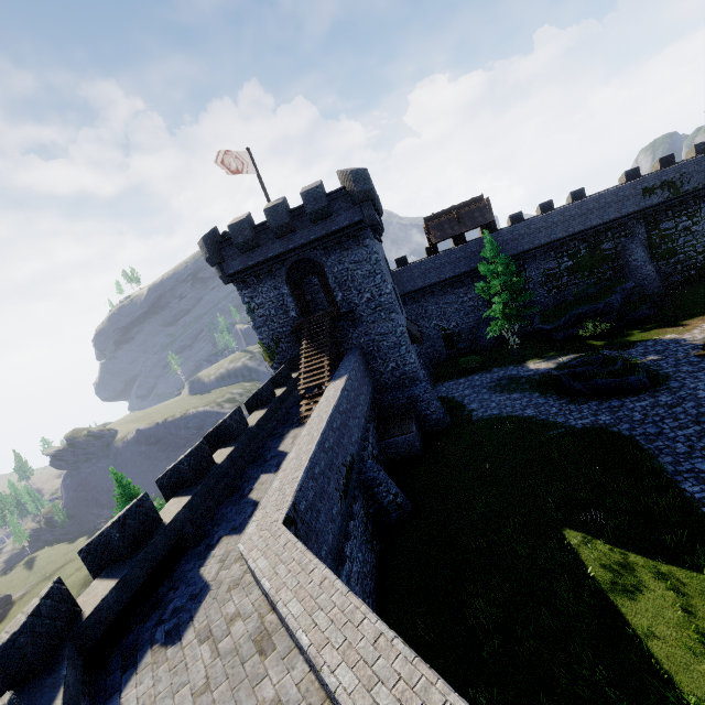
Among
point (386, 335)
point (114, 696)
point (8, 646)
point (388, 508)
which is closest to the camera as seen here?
point (8, 646)

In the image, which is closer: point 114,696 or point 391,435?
point 114,696

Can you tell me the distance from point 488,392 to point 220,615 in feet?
73.2

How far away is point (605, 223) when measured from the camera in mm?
31953

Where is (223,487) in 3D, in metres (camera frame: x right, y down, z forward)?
(-4.60, 4.79, 12.52)

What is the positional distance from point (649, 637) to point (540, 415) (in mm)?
11732

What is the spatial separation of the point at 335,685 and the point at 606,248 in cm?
3971

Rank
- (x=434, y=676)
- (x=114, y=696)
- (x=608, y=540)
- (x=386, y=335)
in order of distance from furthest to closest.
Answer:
(x=386, y=335) > (x=608, y=540) > (x=114, y=696) > (x=434, y=676)

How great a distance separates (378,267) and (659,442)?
649 inches

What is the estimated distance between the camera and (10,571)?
7719cm

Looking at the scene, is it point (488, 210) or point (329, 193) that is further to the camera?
point (488, 210)

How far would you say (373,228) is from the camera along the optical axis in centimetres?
2255

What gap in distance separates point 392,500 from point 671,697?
9.92 metres

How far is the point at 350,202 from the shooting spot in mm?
21141

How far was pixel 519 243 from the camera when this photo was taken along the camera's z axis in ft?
109

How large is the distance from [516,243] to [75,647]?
123ft

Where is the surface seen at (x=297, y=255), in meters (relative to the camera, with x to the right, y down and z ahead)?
(-3.52, -6.30, 22.78)

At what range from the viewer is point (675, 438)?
14891mm

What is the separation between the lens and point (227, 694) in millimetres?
5859

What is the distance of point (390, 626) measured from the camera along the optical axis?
12406 mm

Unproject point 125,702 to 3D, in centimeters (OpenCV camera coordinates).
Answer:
(-412, 634, 639)

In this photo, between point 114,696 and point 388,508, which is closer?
point 114,696

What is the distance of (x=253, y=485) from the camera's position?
12562mm
